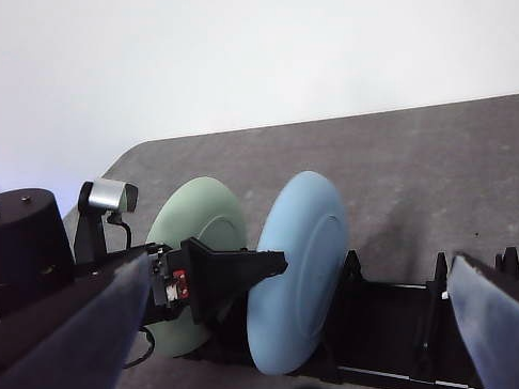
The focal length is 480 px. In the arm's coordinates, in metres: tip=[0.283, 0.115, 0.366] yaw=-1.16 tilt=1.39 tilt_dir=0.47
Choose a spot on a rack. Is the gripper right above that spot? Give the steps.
Rack: pixel (398, 342)
Going straight down, the gripper lands: below the picture
Gap right in the picture ≈ 0.000 m
Gap up in the picture ≈ 0.225 m
Picture right, in the arm's axes = (cos(yaw), sin(yaw)) = (cos(-1.16), sin(-1.16)) = (0.399, -0.917)
Picture up, in the arm's axes = (-sin(yaw), cos(yaw)) = (0.917, 0.399)
Move = gap right · picture right + gap up · picture up = 0.000 · (0.399, -0.917) + 0.225 · (0.917, 0.399) = (0.206, 0.090) m
Goal = tip + move = (0.283, 0.115) + (0.206, 0.090) = (0.489, 0.205) m
Length of the move = √(0.206² + 0.090²) = 0.225 m
Lined up (within 0.02 m)? 0.225 ≥ 0.02, so no
